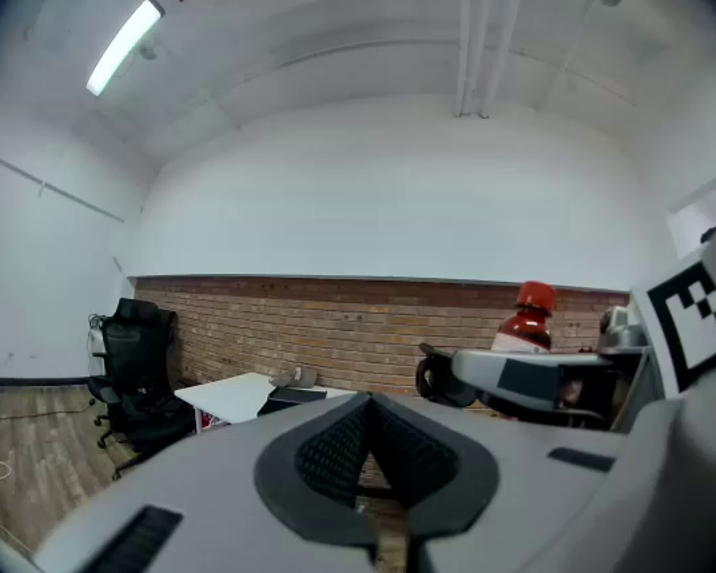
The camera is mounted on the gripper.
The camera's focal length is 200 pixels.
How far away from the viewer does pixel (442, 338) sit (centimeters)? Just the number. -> 108.4
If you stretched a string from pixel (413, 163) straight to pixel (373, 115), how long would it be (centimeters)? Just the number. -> 64.2
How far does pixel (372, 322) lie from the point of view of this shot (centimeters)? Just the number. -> 118.5
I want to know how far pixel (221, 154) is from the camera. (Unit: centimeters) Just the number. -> 168.6
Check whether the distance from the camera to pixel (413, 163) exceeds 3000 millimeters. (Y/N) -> N
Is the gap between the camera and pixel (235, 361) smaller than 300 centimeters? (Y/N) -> Y
